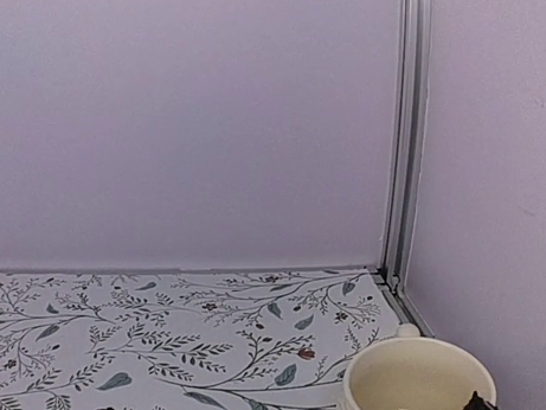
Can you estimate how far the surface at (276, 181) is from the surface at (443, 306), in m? 0.252 m
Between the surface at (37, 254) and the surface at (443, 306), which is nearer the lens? The surface at (443, 306)
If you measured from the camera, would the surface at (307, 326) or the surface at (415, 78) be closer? The surface at (307, 326)
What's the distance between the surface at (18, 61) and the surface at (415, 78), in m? 0.498 m
